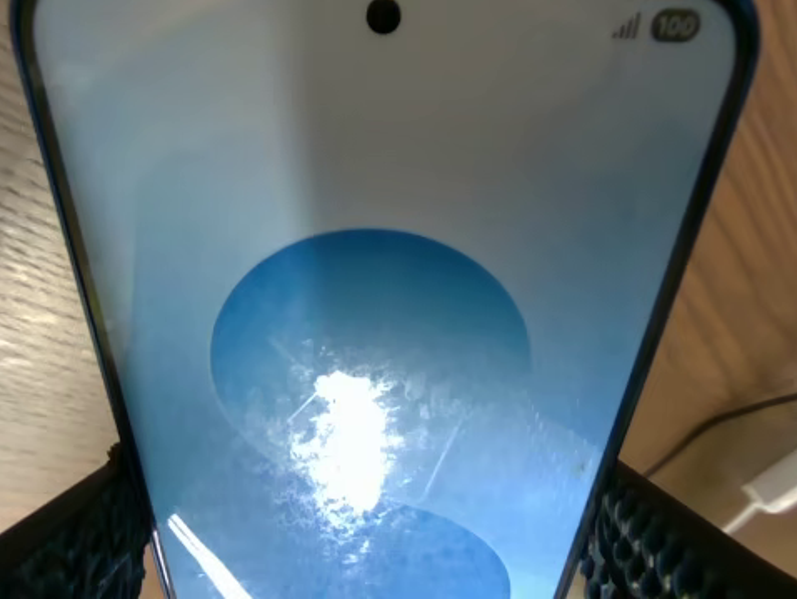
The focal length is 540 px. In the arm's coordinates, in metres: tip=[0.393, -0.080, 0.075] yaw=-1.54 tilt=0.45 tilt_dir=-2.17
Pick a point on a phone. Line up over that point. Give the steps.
Phone: pixel (384, 184)
Going straight down, the gripper lands at: (365, 491)
Offset right in the image ≈ 0.004 m
Offset up in the image ≈ 0.057 m
Image right, in the arm's axes = (cos(yaw), sin(yaw)) = (cos(-1.54), sin(-1.54)) = (0.031, -1.000)
Image up, in the arm's axes = (-sin(yaw), cos(yaw)) = (1.000, 0.031)
Move = offset right × image right + offset up × image up = 0.004 × (0.031, -1.000) + 0.057 × (1.000, 0.031) = (0.057, -0.002) m
Goal = tip + move = (0.393, -0.080) + (0.057, -0.002) = (0.450, -0.082) m
Distance to move = √(0.057² + (-0.002)²) = 0.057 m
Lined up to begin with (within 0.02 m)? 0.057 ≥ 0.02, so no
